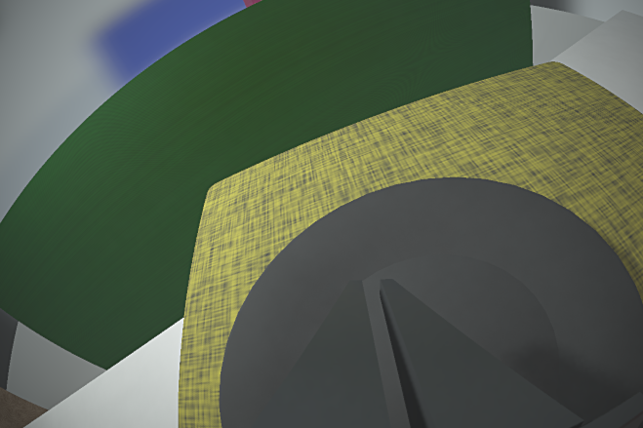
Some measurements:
In the gripper frame, the vertical correction needed to align with point (116, 408) is 0.174 metres down.
For a straight-on approach to point (599, 121), shift the end effector 0.268 metres to the right and 0.110 metres up.
Aligning the TCP with the plate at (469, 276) requires a shift to the right.
The distance from the fingertips to point (355, 149) is 0.214 metres.
Lining my fingers up with point (116, 408) takes a sideways move of 0.239 metres to the left.
